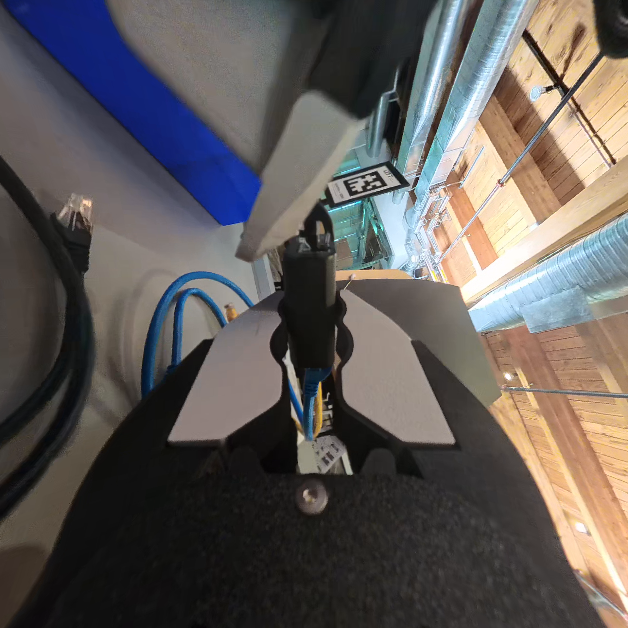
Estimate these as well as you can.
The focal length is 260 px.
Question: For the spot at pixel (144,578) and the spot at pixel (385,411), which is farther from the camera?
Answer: the spot at pixel (385,411)

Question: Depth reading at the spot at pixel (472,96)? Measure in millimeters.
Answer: around 2821 millimetres

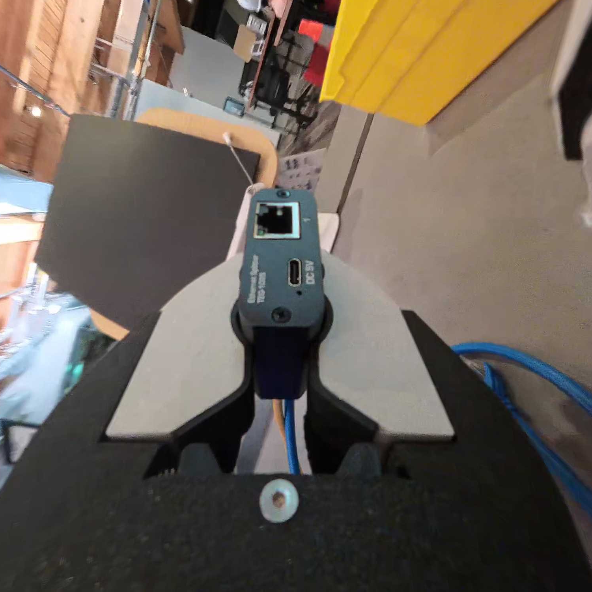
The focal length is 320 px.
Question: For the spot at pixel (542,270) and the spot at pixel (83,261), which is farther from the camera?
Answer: the spot at pixel (83,261)

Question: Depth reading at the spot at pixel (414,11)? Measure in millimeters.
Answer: around 199 millimetres

